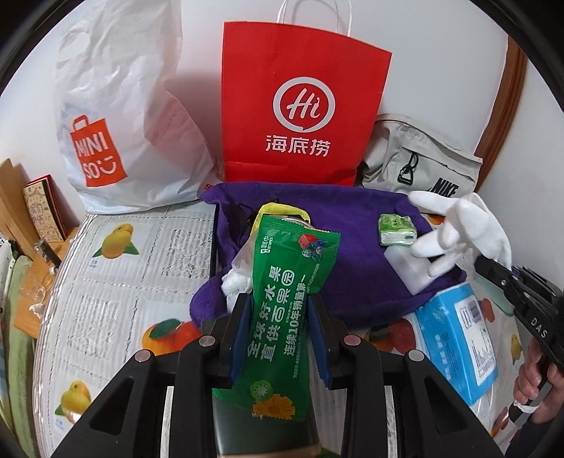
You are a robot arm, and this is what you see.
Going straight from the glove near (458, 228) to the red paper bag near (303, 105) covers 9.5 in.
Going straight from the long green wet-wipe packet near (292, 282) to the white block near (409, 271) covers 8.8 in.
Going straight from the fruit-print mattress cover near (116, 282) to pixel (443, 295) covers 16.1 in.
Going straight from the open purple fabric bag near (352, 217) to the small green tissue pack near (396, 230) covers 3.4 in.
